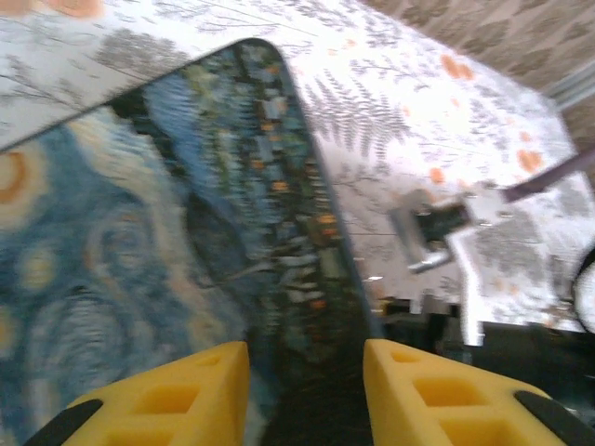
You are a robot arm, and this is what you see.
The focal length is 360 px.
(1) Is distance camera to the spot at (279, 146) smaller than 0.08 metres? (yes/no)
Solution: No.
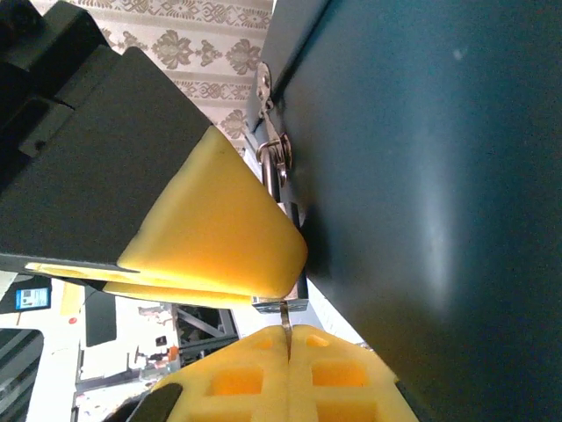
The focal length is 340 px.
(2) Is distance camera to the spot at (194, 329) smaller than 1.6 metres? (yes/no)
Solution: No.
